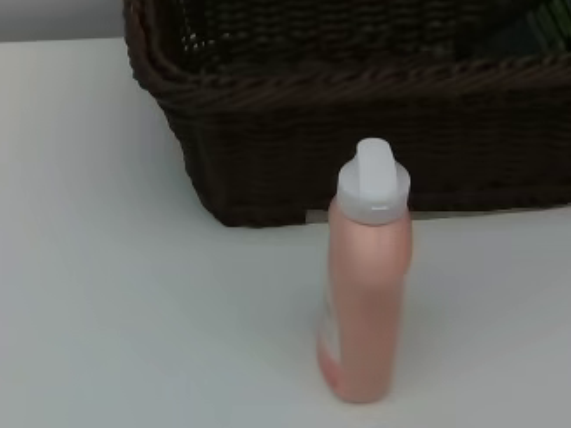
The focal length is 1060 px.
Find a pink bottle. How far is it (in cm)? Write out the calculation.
Location: (369, 219)
Edge pixels: (329, 268), (406, 274)
Size in the image = sqrt((406 - 329)**2 + (274 - 268)**2) = 77 px
True size ~ 3.1 cm
Depth = focal length * true size / size in the image = 1060 * 3.1 / 77 = 42.7 cm
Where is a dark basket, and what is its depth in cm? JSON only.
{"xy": [280, 51], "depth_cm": 62.4}
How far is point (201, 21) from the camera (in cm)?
61.2
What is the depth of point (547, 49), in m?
0.513
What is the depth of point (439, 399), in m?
0.473
